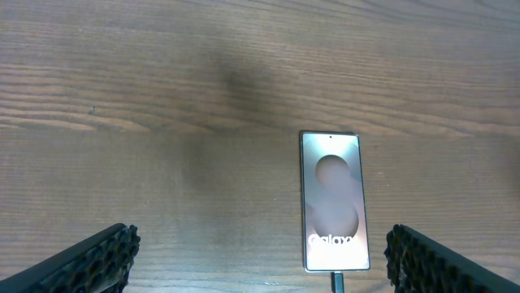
lateral offset of the phone at (333, 199) from the gripper fingers? Measure in cm.
8.6 centimetres to the right
Along the gripper's axis, how far is the phone at (333, 199) ahead of the jaws? Measure in cm.
18.5 centimetres
